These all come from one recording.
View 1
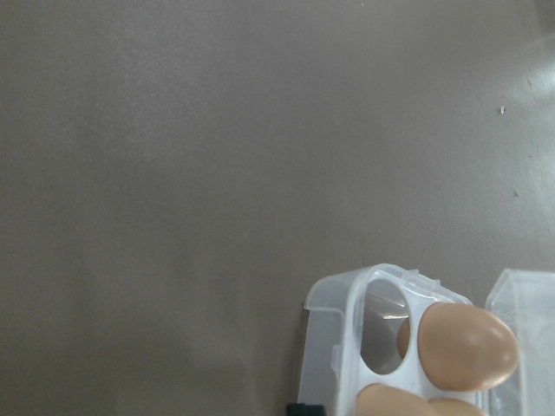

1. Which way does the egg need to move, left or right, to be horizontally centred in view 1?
left
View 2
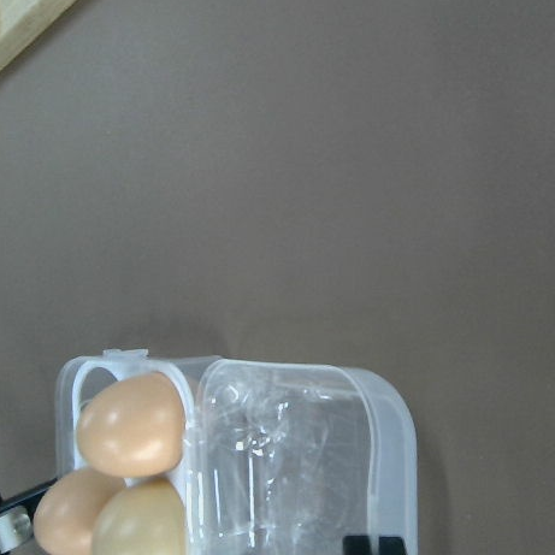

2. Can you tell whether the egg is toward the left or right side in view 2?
left
